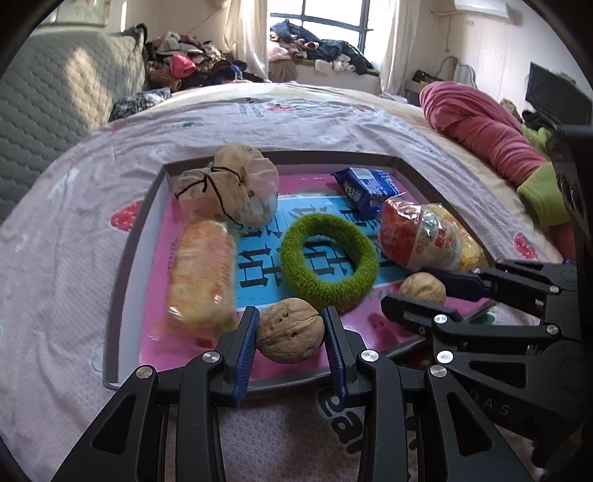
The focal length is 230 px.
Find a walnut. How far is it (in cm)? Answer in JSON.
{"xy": [288, 330], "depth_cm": 9.8}
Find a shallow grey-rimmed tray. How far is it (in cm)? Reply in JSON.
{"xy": [122, 259], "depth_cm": 12.8}
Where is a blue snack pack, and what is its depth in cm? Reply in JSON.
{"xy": [367, 185], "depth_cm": 21.4}
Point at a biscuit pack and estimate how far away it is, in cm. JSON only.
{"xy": [202, 274], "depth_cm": 12.7}
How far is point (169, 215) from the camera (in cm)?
19.6
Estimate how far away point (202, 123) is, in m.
0.376
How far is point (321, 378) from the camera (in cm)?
9.7
